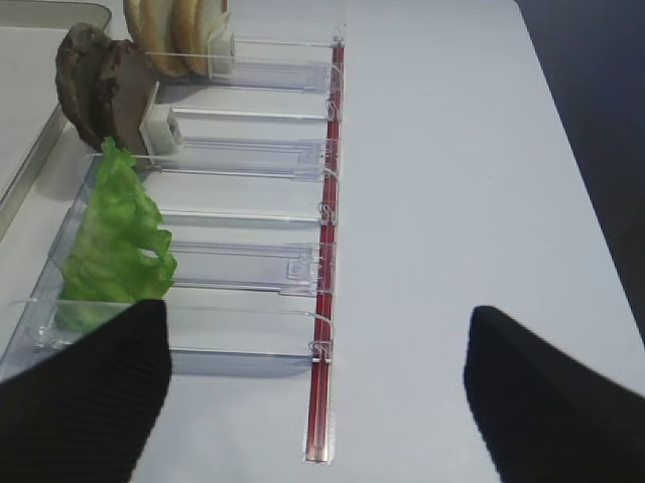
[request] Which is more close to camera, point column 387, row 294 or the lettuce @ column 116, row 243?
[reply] lettuce @ column 116, row 243
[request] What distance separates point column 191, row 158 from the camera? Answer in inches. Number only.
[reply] 15.8
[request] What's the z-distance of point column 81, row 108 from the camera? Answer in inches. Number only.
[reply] 12.6
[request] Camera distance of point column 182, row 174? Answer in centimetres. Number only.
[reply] 39.0
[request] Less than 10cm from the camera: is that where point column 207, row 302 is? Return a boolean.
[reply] false
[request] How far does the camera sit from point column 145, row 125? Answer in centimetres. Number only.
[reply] 36.0
